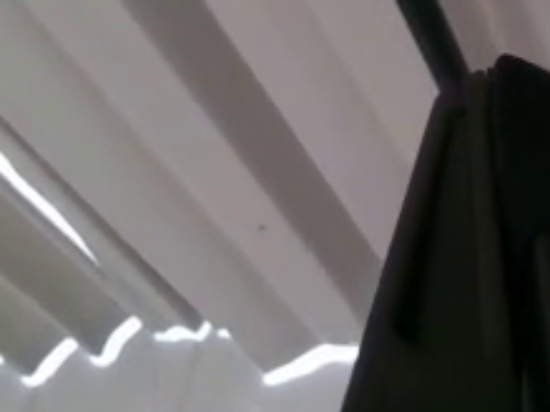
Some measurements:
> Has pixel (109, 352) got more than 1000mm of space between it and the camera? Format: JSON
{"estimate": true}
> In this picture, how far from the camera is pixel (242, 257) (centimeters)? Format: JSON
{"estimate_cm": 150.0}
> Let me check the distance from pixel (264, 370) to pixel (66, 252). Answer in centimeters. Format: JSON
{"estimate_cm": 46.5}
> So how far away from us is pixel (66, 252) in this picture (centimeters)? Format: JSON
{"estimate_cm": 176.0}
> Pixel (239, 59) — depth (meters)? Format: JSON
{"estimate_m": 1.168}
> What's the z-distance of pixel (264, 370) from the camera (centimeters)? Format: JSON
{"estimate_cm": 168.5}
